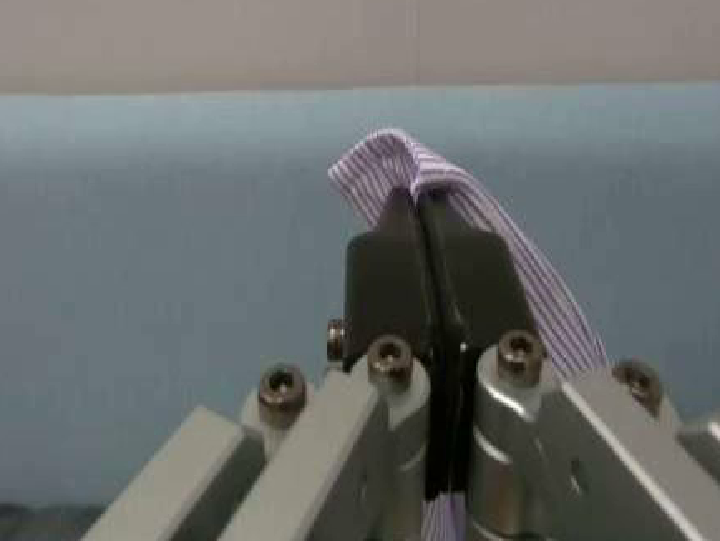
(1) how far away is the spot at pixel (622,170) from the camera in this shot
a. 25.7 cm b. 55.0 cm c. 117.5 cm
Solution: b
(2) Give me the depth of the spot at pixel (70,161).
a. 55.7 cm b. 97.4 cm c. 170.3 cm
Solution: a
(3) Can you tell how far the spot at pixel (204,359) is from the camera?
a. 61.3 cm b. 107.0 cm
Solution: a
(4) What's the z-distance of the spot at pixel (175,29) from the camera?
a. 57.5 cm b. 106.2 cm
Solution: a
(5) i need the depth for the spot at pixel (289,271)
a. 8.9 cm b. 57.6 cm c. 31.0 cm d. 16.6 cm
Solution: b
